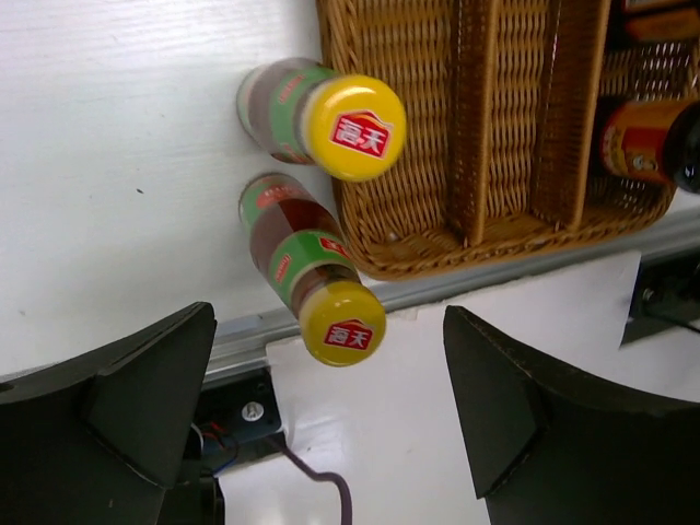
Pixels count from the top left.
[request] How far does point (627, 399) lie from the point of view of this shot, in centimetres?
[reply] About 6.7 cm.
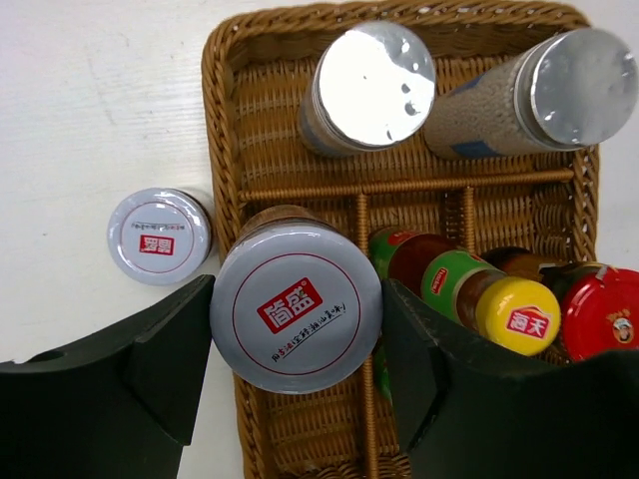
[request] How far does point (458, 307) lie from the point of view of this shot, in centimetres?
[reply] About 18.5 cm.
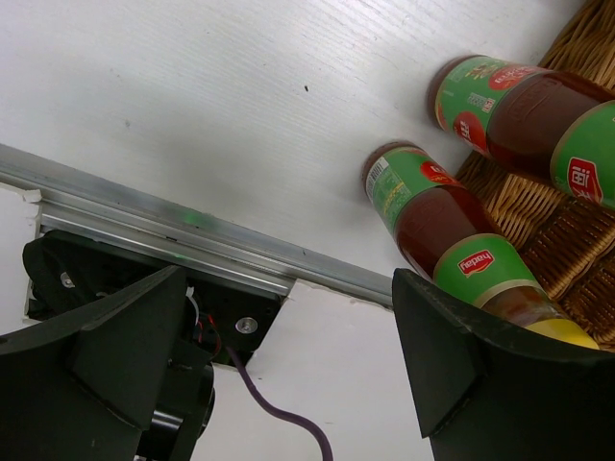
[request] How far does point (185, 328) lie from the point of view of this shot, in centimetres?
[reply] About 29.0 cm.
